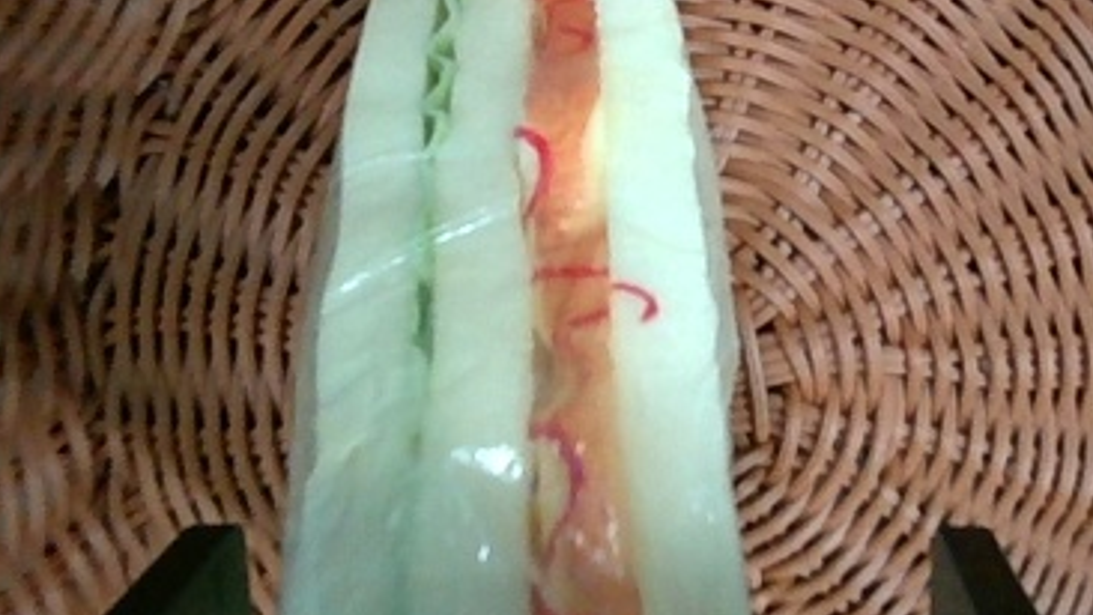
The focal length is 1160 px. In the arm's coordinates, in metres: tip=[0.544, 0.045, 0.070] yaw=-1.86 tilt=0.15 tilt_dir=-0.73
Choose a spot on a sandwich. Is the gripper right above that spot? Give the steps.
Sandwich: at (533, 455)
Spot straight below the gripper: (600, 544)
Offset right in the image ~ -0.007 m
Offset up in the image ~ 0.022 m
Image right, in the arm's axes = (cos(yaw), sin(yaw)) = (cos(-1.86), sin(-1.86)) = (-0.285, -0.958)
Image up, in the arm's axes = (-sin(yaw), cos(yaw)) = (0.958, -0.285)
Move = offset right * image right + offset up * image up = -0.007 * (-0.285, -0.958) + 0.022 * (0.958, -0.285) = (0.023, 0.000) m
New position = tip + move = (0.544, 0.045) + (0.023, 0.000) = (0.567, 0.045) m
Length of the move = sqrt(0.023**2 + 0.000**2) = 0.023 m
Lined up (within 0.02 m)? 0.023 >= 0.02, so no
